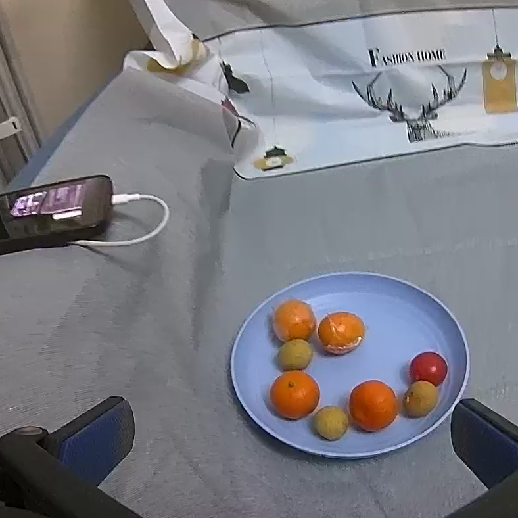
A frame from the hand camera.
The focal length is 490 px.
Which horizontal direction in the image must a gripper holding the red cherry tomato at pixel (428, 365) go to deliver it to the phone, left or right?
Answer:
left
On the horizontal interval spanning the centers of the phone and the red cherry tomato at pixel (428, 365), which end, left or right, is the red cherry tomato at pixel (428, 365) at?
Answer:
right
